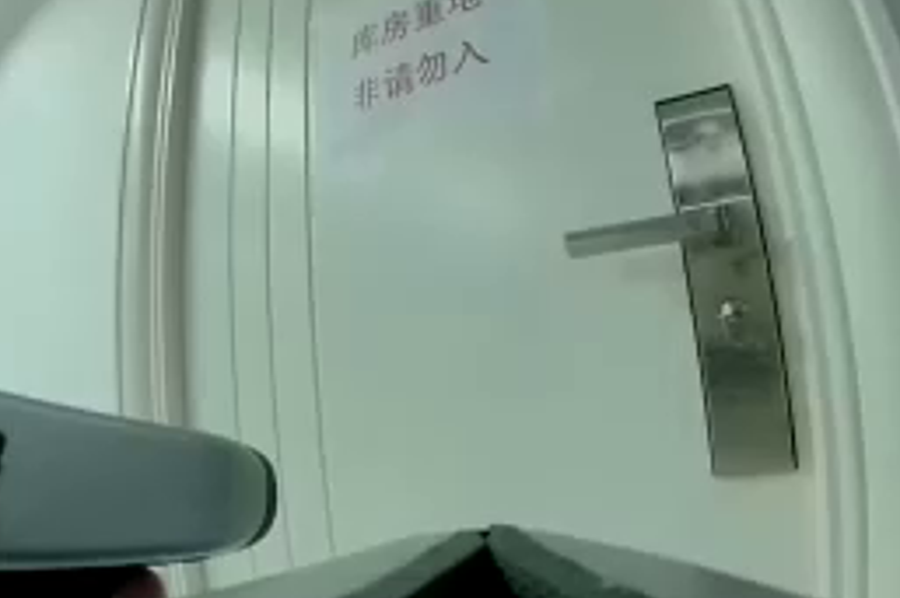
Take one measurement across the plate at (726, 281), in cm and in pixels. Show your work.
Physical size ≈ 7.1 cm
Edge pixels: (687, 293), (773, 275)
Apparent size = √((773 - 687)² + (293 - 275)²) = 88 px
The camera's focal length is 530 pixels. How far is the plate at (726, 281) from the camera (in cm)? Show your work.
Depth = focal length × physical size / apparent size = 530 × 7.1 / 88 = 42.8 cm
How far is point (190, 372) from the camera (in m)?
0.736
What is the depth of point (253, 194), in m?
0.702
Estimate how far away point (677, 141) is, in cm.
44.4
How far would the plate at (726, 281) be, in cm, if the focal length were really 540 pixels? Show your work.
Depth = focal length × physical size / apparent size = 540 × 7.1 / 88 = 43.6 cm
